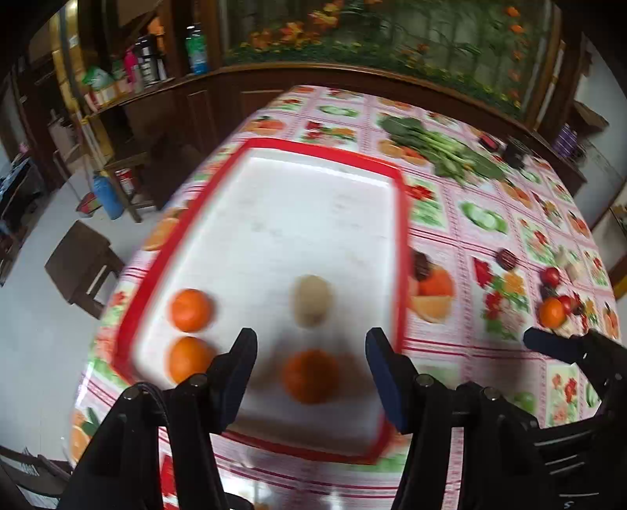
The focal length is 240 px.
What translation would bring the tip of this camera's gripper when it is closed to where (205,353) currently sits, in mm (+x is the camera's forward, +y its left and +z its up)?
(12, 69, -20)

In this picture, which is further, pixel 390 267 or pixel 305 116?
pixel 305 116

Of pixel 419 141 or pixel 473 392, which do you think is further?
pixel 419 141

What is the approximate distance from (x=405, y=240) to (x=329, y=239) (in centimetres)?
7.1

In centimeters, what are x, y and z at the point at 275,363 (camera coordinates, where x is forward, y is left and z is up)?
(16.3, 2.5, -6.7)

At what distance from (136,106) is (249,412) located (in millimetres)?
1568

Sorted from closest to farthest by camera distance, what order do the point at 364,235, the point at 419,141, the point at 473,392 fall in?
the point at 473,392
the point at 364,235
the point at 419,141

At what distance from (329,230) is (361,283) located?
0.063m

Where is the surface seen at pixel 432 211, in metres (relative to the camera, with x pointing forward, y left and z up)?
(0.260, -0.149, 0.071)

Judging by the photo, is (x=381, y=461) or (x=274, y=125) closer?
(x=381, y=461)

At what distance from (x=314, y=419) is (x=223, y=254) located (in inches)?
6.21

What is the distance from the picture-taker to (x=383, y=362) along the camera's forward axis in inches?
3.61

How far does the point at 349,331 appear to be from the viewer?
179 millimetres

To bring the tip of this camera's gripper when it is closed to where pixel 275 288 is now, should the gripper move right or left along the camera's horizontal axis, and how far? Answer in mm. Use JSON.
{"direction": "left", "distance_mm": 28}

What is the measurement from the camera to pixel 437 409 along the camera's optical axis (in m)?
0.060

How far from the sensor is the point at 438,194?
27.9 centimetres

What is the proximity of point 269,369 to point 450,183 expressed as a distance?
33.8cm

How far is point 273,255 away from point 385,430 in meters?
0.166

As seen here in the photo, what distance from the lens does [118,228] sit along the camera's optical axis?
1.220 meters

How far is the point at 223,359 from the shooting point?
8.9 cm

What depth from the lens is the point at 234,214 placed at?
0.778 feet

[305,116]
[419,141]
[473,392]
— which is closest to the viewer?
[473,392]

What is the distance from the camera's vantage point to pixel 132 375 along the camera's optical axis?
0.138m

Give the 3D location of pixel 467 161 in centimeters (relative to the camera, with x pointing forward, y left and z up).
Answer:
(31.0, -26.4, 18.2)

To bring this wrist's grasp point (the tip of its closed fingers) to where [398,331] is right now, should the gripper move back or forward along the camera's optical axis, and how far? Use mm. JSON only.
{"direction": "forward", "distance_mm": 31}

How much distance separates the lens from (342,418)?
0.144 meters

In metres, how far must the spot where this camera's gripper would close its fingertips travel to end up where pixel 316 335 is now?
0.048
